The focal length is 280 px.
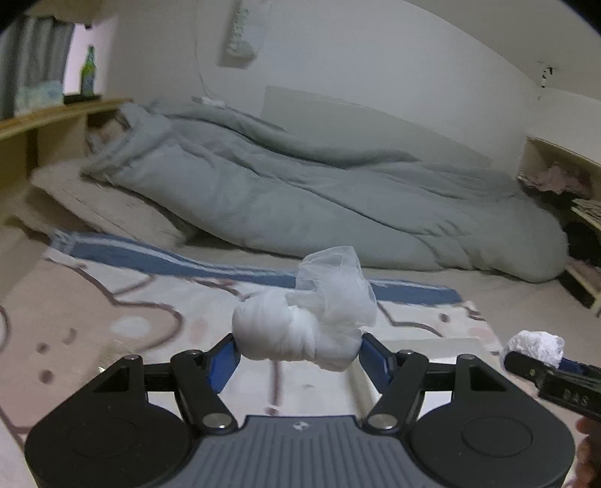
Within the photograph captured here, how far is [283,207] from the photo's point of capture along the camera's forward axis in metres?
0.672

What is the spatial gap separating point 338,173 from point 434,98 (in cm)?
72.7

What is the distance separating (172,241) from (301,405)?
459mm

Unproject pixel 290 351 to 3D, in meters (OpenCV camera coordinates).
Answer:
(-0.005, 0.036, 0.129)

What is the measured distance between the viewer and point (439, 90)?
96.5 cm

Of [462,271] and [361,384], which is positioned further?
[462,271]

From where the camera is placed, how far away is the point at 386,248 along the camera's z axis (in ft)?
2.328

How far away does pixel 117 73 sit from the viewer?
774 mm

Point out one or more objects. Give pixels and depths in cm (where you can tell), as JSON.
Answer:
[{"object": "blue striped cloth", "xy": [168, 258], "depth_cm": 53.3}, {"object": "wooden shelf", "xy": [55, 113]}, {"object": "grey duvet", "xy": [319, 195], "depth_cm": 72.2}, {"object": "patterned blanket", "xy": [112, 307], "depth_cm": 40.0}, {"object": "green bottle", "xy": [88, 71]}]

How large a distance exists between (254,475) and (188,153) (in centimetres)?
70.6

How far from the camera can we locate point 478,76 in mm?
905

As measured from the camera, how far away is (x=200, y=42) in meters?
0.779

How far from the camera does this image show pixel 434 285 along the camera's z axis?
695 mm

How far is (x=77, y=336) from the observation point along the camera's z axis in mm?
328

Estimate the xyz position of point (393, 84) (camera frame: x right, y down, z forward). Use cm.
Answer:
(39.9, -81.4, 95.6)

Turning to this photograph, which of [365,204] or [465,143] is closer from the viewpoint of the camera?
[365,204]

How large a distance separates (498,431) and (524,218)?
128.7 cm

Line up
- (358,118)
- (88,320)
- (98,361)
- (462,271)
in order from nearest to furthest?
(98,361) < (88,320) < (462,271) < (358,118)
